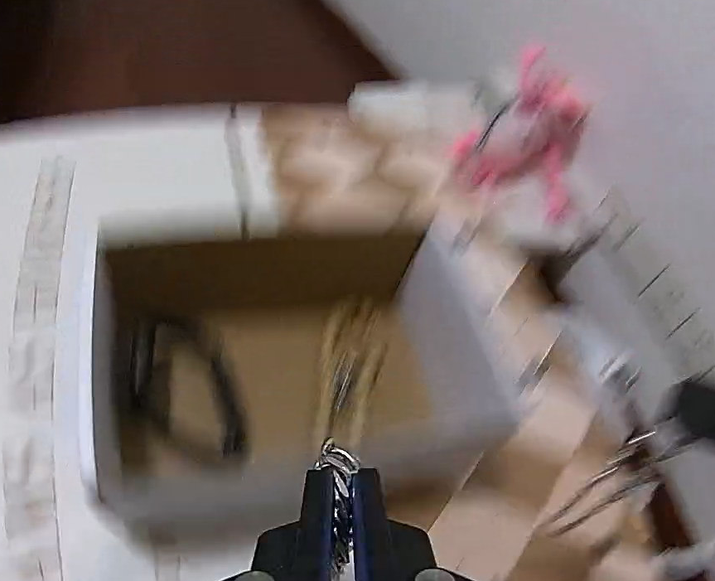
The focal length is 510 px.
**Please determine whether point 5,316 is closer to the camera than point 553,305.**
Yes

**Please determine whether point 585,409 is closer to the camera than point 697,426.**
No

**Please determine whether point 591,481 is closer to the camera than point 620,387.**
Yes

**What distance is point 640,45 from the camera at? Report lengths in millimeters. Digits only.**
691

**Tell me how far it is between point 585,409 and point 620,387. Report lengths in millimeters. Digits only.**
501

**how far is it point 591,481 to point 5,316
Report lengths in millimeters. Digits only.**
373

